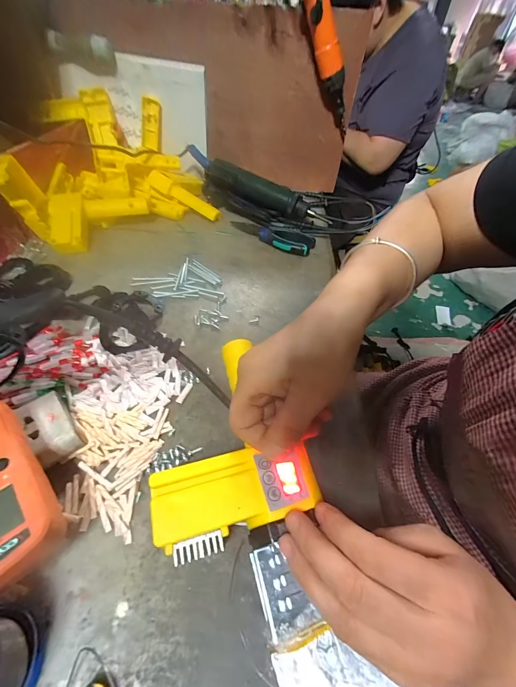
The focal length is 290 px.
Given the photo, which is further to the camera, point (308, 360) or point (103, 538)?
point (103, 538)

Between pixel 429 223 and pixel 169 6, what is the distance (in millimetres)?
555

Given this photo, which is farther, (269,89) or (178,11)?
(269,89)

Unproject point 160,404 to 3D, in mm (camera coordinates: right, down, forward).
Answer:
(-98, 62, 291)

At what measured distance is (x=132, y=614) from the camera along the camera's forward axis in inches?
7.54

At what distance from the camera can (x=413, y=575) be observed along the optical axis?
0.143 m

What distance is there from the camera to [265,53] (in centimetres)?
51.2

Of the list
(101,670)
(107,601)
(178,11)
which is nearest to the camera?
(101,670)

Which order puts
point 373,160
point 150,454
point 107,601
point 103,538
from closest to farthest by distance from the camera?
point 107,601
point 103,538
point 150,454
point 373,160

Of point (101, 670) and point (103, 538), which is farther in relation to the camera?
point (103, 538)

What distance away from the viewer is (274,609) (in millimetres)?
174

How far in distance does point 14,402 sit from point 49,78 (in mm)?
603

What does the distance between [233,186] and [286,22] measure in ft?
0.843

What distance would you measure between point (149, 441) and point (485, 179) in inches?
14.60

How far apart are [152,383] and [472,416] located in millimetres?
292

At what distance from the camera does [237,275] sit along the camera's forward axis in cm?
44.7

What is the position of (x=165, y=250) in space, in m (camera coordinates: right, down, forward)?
(-0.156, -0.157, 0.487)

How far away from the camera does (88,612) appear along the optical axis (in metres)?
0.192

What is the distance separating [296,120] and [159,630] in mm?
757

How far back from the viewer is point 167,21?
1.603ft

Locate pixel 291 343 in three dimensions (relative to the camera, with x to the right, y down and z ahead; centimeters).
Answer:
(2.2, 0.0, 18.7)

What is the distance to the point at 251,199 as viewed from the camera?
55.2cm

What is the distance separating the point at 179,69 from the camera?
1.704 ft
